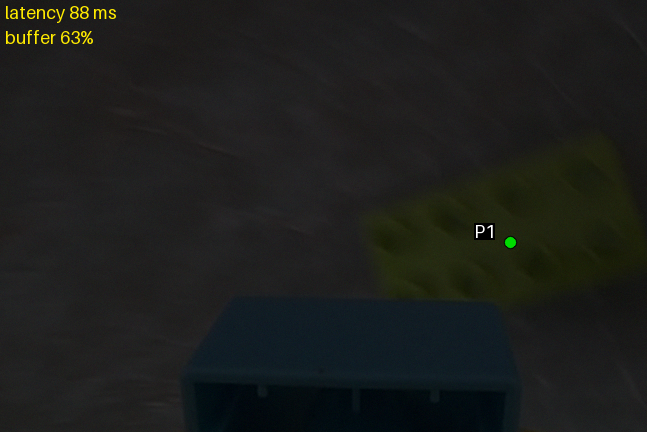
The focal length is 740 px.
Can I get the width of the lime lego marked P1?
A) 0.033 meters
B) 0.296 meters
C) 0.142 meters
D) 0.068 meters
A
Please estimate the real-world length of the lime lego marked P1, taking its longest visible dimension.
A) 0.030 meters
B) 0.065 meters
B
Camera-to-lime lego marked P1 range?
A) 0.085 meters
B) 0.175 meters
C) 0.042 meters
B
